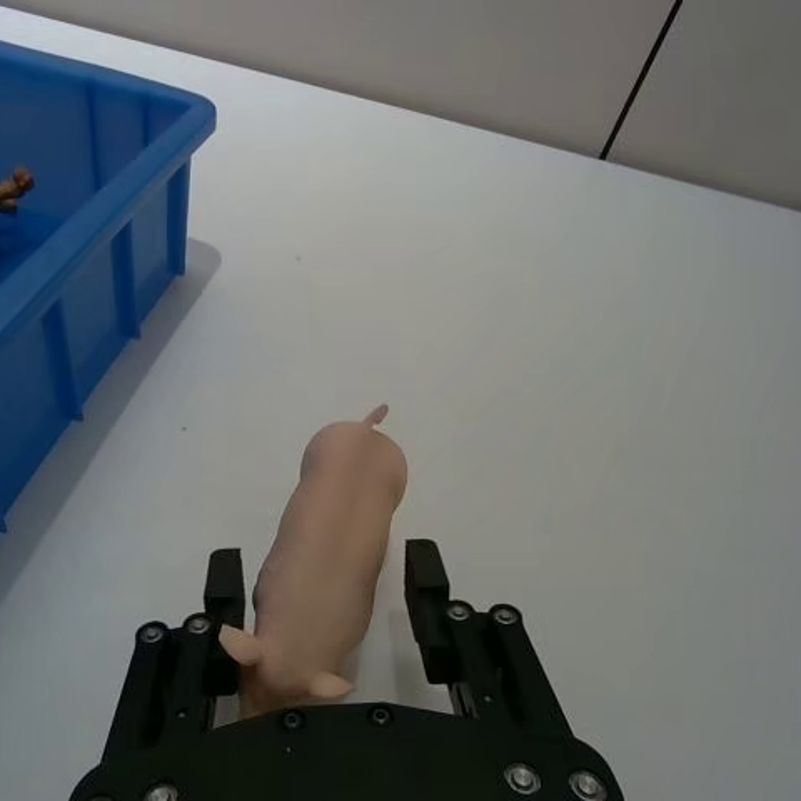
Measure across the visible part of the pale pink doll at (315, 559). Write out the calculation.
Real size: about 2.8 cm
Endpoints: (271, 547), (378, 577)
Apparent size = sqrt((378 - 271)^2 + (577 - 547)^2) = 111 px
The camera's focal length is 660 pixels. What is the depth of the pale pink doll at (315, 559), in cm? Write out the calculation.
Depth = focal length * real size / apparent size = 660 * 2.8 / 111 = 16.6 cm
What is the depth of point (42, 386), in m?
0.198
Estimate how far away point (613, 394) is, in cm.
28.2
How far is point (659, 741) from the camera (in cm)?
18.1
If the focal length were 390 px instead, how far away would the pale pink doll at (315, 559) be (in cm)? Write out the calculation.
Depth = focal length * real size / apparent size = 390 * 2.8 / 111 = 9.8 cm
